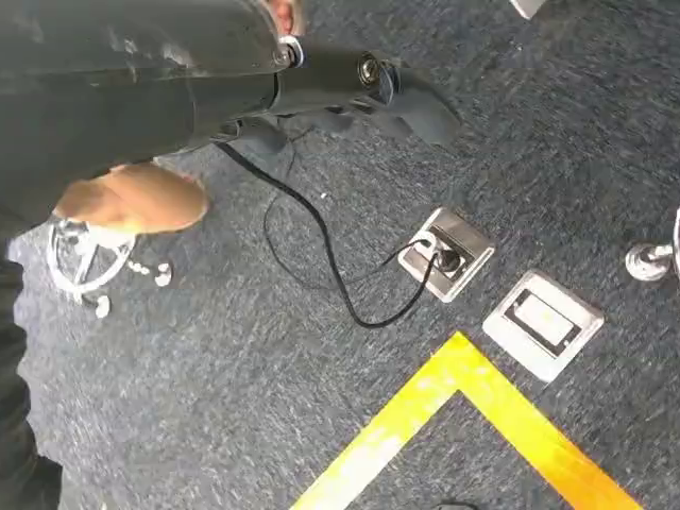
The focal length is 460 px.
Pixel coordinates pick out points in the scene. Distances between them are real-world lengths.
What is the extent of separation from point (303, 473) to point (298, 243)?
411 mm

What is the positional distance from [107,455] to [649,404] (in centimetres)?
104.4

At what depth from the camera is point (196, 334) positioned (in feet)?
3.161

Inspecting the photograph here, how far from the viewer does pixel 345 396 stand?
0.762 metres

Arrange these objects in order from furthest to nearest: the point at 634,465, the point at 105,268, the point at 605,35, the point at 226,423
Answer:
the point at 105,268 > the point at 226,423 > the point at 605,35 > the point at 634,465

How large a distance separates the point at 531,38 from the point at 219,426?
89.4cm

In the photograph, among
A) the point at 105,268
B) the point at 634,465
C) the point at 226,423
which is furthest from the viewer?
the point at 105,268

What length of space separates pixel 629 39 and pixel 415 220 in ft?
1.367

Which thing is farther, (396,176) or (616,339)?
(396,176)

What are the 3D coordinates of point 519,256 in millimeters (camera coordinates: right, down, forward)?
(268, 2, 677)

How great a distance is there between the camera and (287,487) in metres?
0.778

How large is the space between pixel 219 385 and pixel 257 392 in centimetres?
9.7

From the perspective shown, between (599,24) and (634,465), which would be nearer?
(634,465)

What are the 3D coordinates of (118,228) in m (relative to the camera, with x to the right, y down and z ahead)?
(-0.453, -0.053, 0.930)

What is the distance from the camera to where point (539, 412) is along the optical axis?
614 millimetres

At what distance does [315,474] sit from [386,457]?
0.445 ft

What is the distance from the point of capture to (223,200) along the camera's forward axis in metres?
1.016

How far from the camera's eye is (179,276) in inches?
40.58

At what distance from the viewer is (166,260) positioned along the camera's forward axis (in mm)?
1062

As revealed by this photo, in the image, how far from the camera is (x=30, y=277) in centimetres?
131.7

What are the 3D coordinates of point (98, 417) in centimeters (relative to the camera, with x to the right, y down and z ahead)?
(-56.2, 37.7, 105.3)

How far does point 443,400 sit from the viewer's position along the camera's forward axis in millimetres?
681
